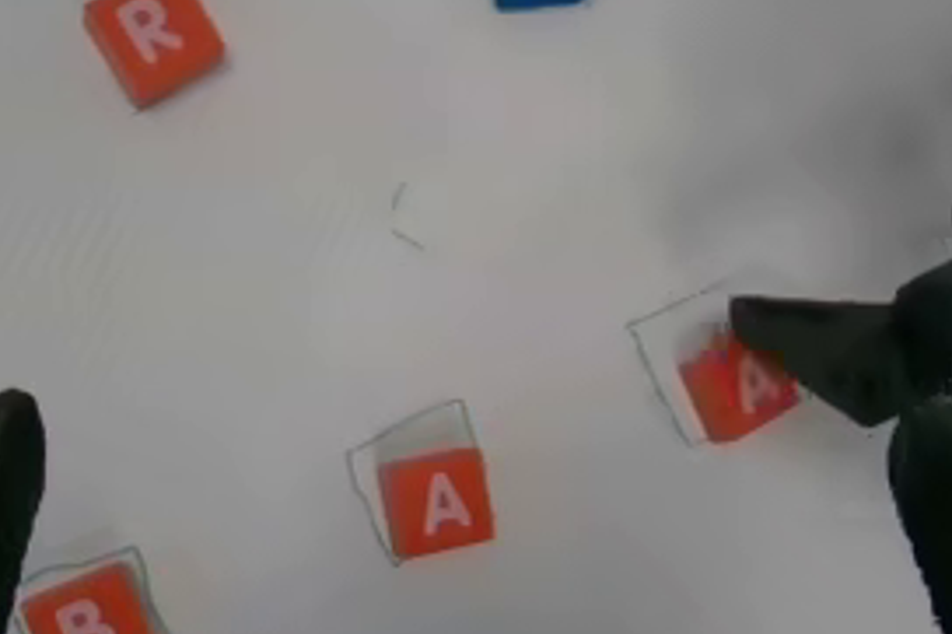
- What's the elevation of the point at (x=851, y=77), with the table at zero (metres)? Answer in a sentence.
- Its height is 0.000 m.
